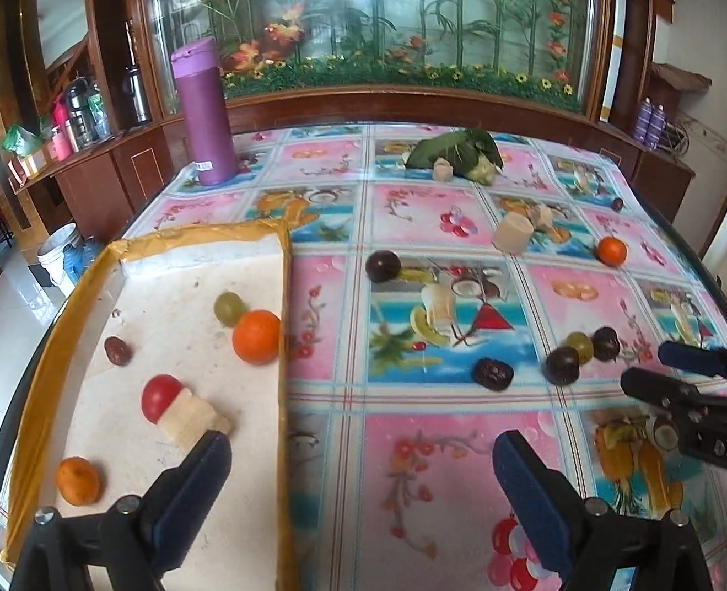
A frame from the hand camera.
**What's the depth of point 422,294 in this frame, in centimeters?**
It's 26.2 centimeters away.

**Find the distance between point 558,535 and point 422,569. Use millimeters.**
Just about 105 millimeters.

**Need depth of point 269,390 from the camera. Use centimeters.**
Estimated at 20.0 centimeters.

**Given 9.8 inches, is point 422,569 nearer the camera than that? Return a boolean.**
True

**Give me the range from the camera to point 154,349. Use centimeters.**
It's about 22.4 centimeters away.

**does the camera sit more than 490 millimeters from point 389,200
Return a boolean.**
False

